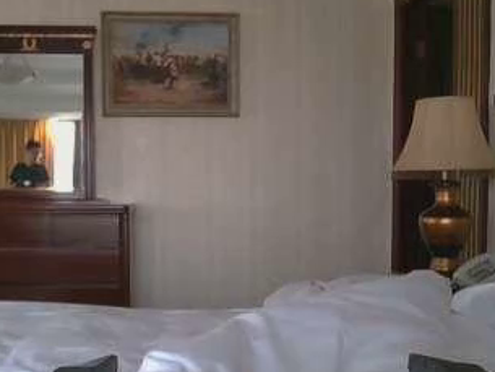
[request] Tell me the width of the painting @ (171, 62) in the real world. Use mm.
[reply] Around 784 mm.
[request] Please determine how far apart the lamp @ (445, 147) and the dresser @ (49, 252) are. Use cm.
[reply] Around 197.6 cm.
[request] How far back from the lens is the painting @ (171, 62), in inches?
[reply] Around 147.1 in.
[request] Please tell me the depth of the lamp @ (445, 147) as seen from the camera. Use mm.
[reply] Around 2480 mm.
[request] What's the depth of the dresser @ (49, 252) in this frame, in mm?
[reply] Around 3267 mm.
